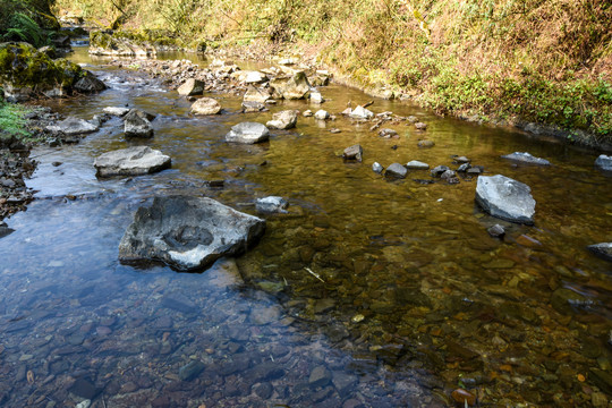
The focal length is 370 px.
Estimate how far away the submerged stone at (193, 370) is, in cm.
248.2
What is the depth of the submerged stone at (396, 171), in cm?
590.6
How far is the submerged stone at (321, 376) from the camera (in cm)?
245.7
